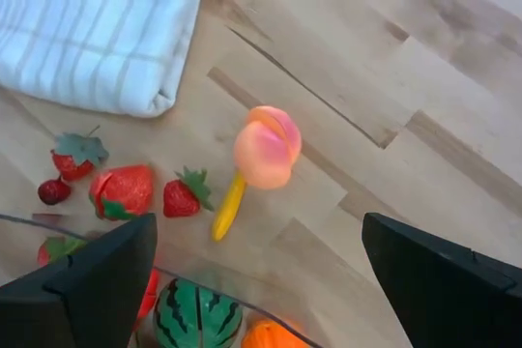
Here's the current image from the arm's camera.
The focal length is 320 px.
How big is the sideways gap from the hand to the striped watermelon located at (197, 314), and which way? 1.5 inches left.
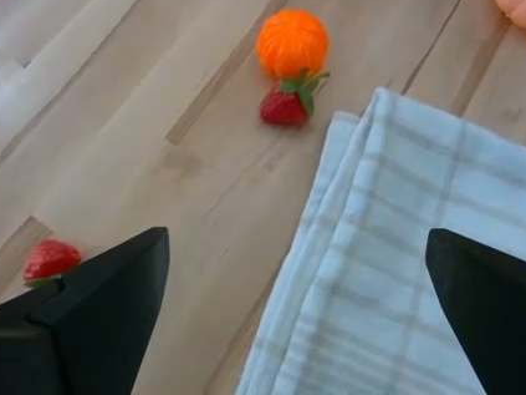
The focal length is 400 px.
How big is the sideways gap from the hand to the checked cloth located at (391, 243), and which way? 2.6 inches right.
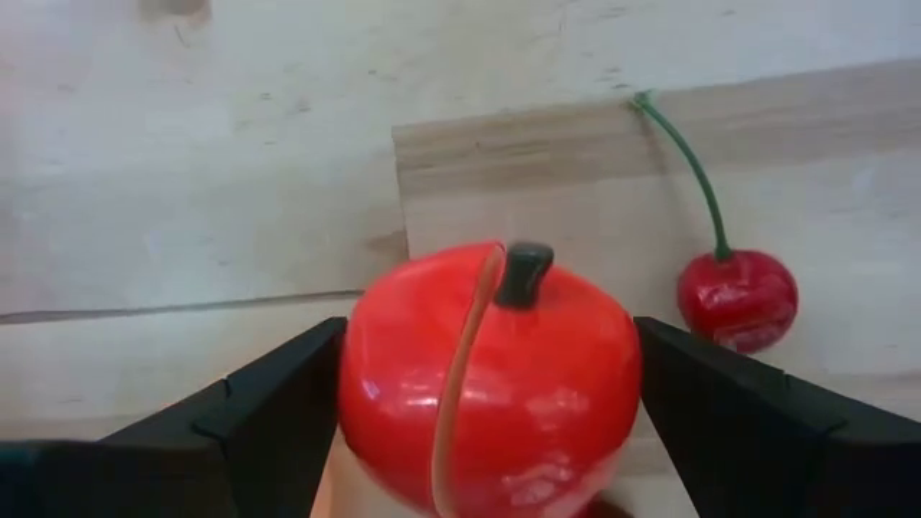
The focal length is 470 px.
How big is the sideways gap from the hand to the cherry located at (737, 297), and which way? 1.9 inches right.
